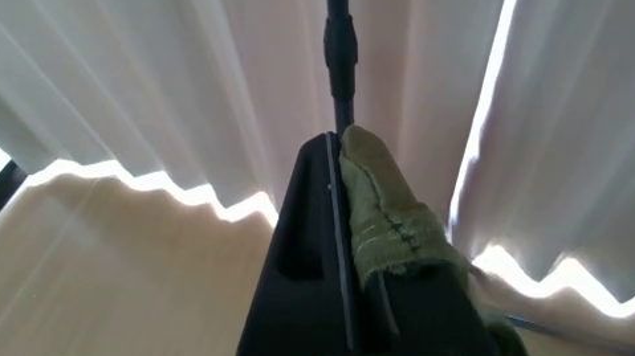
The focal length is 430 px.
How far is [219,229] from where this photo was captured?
1.268 metres

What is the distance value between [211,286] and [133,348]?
0.245 metres

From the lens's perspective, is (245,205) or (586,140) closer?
(586,140)

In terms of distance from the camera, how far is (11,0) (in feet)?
2.694

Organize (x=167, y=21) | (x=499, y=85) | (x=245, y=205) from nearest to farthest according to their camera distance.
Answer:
(x=499, y=85) < (x=167, y=21) < (x=245, y=205)

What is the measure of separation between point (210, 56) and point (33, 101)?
2.107ft

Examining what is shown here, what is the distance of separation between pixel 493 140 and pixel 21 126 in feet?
4.154

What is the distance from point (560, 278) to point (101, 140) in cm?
122.1

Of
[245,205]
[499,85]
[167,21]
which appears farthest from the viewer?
[245,205]

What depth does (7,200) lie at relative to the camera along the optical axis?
145.2 centimetres

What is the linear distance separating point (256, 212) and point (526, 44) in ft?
2.941

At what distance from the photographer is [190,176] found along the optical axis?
1179 millimetres

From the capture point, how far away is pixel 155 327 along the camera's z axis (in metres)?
1.140

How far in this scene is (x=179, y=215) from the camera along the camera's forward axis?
1312mm

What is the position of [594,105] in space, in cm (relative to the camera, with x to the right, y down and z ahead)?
(38.5, -10.2, 61.3)

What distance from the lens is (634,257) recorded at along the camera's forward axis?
33.99 inches

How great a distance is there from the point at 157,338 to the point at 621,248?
107.5cm

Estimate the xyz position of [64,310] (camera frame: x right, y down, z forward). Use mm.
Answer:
(-706, 368, 1201)

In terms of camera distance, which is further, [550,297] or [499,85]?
[550,297]

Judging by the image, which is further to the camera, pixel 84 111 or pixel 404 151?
pixel 84 111

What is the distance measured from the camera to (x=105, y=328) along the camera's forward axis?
115.6 centimetres

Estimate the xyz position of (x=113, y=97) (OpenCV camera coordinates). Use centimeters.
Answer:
(-46.2, -18.4, 96.6)

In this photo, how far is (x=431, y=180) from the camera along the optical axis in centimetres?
86.4
